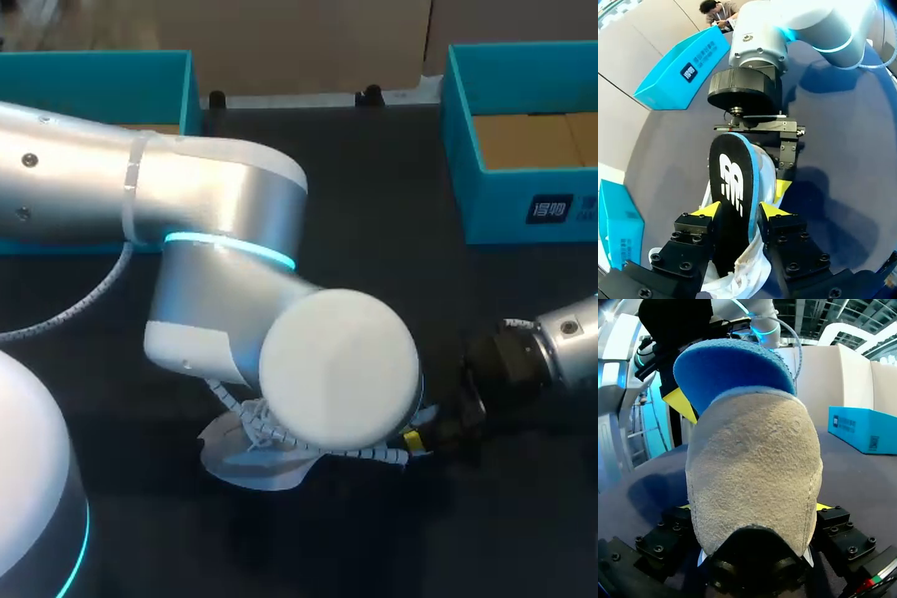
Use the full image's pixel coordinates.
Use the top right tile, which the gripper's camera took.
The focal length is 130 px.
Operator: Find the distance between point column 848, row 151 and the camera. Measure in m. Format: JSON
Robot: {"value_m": 0.183}
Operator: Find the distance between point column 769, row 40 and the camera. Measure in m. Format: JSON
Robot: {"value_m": 0.137}
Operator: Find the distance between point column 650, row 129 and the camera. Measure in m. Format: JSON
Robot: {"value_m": 0.443}
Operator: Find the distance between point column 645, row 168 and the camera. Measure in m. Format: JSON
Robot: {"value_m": 0.365}
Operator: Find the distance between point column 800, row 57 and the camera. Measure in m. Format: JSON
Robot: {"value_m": 0.300}
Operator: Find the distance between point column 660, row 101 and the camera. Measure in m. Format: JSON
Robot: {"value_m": 0.368}
